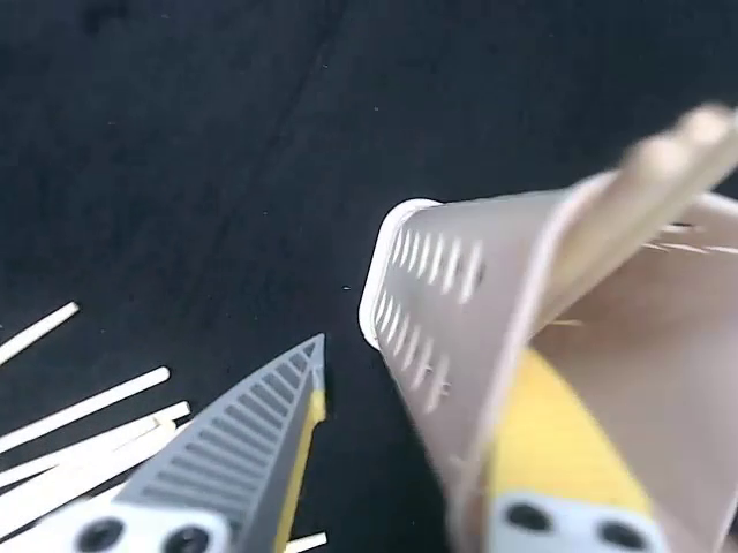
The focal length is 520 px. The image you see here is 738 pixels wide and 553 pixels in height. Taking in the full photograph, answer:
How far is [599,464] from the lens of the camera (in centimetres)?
8.4

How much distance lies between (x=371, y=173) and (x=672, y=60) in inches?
5.96

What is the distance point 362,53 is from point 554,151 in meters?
0.097

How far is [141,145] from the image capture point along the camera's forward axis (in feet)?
0.712

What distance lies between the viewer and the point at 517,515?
75 millimetres

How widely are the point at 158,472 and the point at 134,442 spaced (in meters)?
0.164

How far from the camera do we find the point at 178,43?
0.705 ft

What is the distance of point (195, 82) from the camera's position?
0.713ft

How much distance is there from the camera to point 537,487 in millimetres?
79

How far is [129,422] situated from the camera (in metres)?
0.228

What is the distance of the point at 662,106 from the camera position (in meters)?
0.246

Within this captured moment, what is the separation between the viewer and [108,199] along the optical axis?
0.714ft

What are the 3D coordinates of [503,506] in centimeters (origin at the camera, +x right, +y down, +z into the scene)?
(2.1, 3.4, 7.6)

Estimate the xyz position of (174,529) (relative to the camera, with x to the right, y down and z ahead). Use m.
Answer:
(-0.025, 0.035, 0.072)

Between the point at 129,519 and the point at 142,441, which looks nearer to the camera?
the point at 129,519

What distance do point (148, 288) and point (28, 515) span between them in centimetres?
11.2

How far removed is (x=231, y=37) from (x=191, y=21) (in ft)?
0.054

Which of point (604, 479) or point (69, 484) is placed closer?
point (604, 479)

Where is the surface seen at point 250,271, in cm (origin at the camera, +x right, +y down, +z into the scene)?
(-4.6, 0.1, 22.9)

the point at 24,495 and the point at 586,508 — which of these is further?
the point at 24,495

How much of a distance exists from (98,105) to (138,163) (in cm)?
2.7
